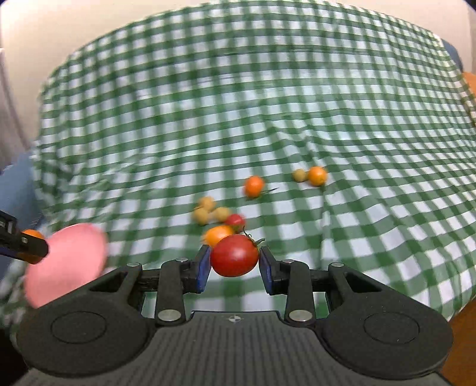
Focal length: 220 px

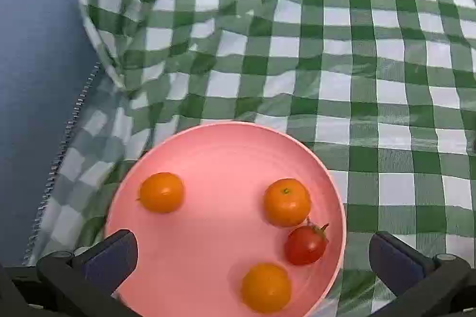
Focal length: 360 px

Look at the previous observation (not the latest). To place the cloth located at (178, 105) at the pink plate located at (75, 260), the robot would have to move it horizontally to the left in the image.
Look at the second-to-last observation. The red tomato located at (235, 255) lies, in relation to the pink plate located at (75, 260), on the right side of it in the image.
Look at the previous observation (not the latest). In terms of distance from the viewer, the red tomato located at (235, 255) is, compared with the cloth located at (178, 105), closer.
